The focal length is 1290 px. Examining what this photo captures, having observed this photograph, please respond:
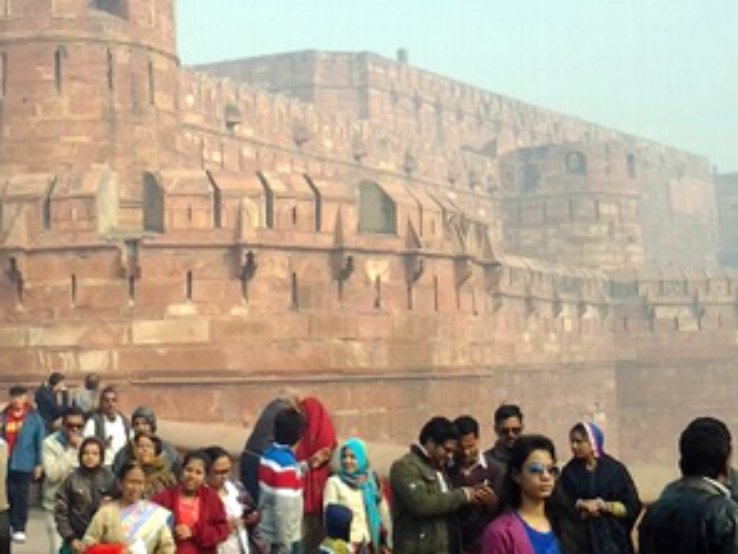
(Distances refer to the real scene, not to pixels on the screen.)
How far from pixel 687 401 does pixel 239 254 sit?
23.3 meters

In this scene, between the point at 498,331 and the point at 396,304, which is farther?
the point at 498,331

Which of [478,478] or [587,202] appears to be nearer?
[478,478]

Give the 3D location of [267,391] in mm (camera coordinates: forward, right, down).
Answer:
(17989, -1426, 1598)

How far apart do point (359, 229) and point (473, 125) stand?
31.9 m

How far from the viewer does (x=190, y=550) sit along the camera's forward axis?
5.06 meters

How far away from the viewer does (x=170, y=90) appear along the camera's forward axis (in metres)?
21.9

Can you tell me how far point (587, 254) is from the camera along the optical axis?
4152cm

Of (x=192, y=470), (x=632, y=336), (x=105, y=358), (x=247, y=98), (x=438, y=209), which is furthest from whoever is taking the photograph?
(x=632, y=336)

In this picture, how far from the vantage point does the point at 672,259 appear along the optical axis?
59905 mm

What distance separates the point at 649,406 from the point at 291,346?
21616 millimetres

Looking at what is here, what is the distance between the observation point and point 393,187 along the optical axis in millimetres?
20853

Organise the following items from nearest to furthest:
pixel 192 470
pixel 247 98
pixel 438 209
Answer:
pixel 192 470
pixel 438 209
pixel 247 98

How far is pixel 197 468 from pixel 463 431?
1.10 meters

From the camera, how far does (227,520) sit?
5.10 m

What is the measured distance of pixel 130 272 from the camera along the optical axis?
687 inches

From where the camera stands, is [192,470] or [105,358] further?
[105,358]

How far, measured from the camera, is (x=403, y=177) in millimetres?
37613

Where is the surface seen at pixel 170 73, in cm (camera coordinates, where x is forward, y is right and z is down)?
(2188, -341, -350)

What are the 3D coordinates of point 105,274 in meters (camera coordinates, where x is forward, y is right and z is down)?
(17.36, -3.59, -0.03)

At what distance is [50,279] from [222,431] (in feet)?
23.5

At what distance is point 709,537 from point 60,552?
145 inches

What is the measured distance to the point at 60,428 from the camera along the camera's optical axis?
653 centimetres
